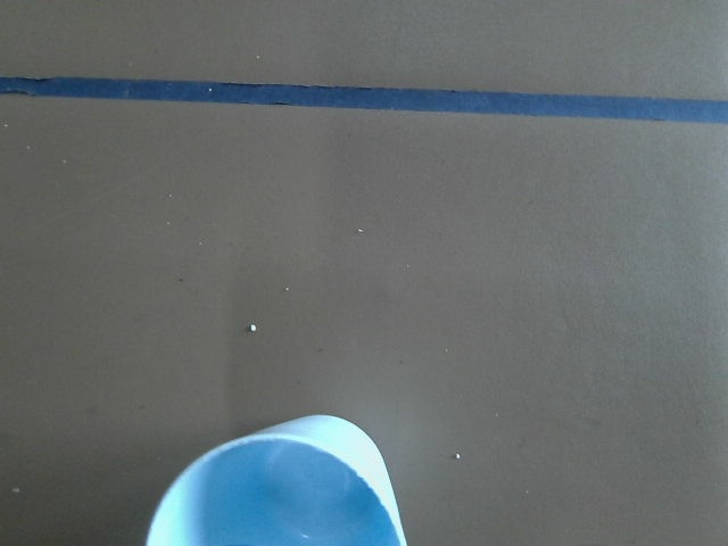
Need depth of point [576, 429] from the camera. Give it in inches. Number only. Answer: 8.7
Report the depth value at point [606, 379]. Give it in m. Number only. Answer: 0.221
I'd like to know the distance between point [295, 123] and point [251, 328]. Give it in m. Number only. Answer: 0.094
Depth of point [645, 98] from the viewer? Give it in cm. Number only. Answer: 22.7
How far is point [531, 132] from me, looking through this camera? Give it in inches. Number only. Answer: 9.0
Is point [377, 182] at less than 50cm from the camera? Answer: yes
